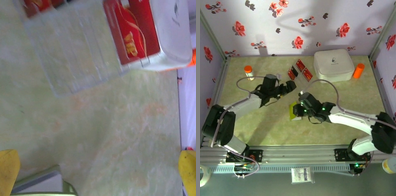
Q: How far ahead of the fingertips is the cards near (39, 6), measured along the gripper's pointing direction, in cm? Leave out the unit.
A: 14.7
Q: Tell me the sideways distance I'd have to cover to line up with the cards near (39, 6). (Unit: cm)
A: left by 7.1
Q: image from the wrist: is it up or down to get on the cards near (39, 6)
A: up
